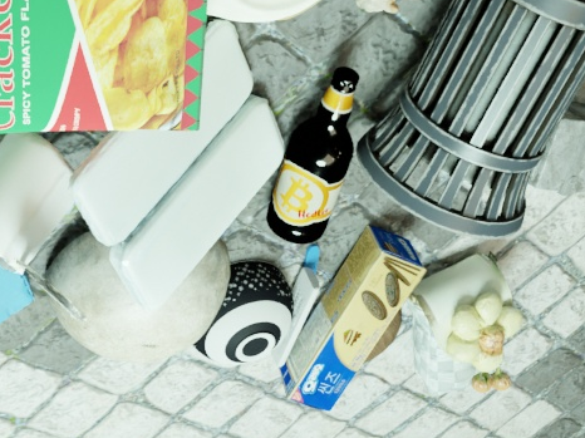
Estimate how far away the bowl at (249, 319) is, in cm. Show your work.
Edges: (271, 262), (224, 366)
True size ≈ 11.7 cm
Apparent size = √((271 − 224)² + (366 − 262)²) = 114 px
Focal length ≈ 1150 px
Depth = focal length × true size ÷ apparent size = 1150 × 11.7 ÷ 114 = 118.0 cm
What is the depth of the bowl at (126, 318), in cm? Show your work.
Edges: (47, 278), (229, 278)
True size ≈ 17.0 cm
Apparent size = 229 − 47 = 182 px
Depth = focal length × true size ÷ apparent size = 1150 × 17.0 ÷ 182 = 107.4 cm
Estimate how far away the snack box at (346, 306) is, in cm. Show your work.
Edges: (405, 238), (300, 403)
True size ≈ 20.8 cm
Apparent size = √((405 − 300)² + (403 − 238)²) = 196 px
Depth = focal length × true size ÷ apparent size = 1150 × 20.8 ÷ 196 = 122.0 cm
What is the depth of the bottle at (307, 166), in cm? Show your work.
Edges: (346, 66), (288, 242)
True size ≈ 17.0 cm
Apparent size = √((346 − 288)² + (242 − 66)²) = 185 px
Depth = focal length × true size ÷ apparent size = 1150 × 17.0 ÷ 185 = 105.7 cm
